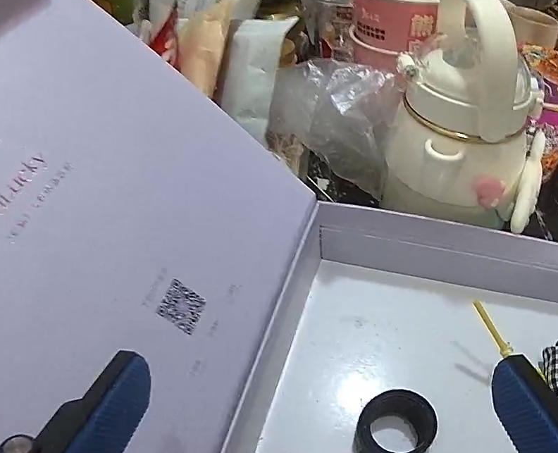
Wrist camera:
Relative to the camera, is point 230,3 farther off than point 372,205? (yes/no) -> No.
Can you tell how far point 161,337 is from the camera? [centimetres] Use a full sentence. -> Judging by eye, point 161,337 is 17.4 cm from the camera.
What's the 3D distance point 137,432 to point 528,56? [centimetres] Use a full sentence. -> distance from point 137,432 to point 528,56 is roughly 43.5 cm
how far apart point 134,364 and point 230,3
[centimetres] Use a full sentence. -> The Euclidean distance from point 134,364 to point 230,3 measures 27.0 cm.
please estimate depth for point 528,56
[centimetres] Use a full sentence. -> The depth of point 528,56 is 34.8 cm.
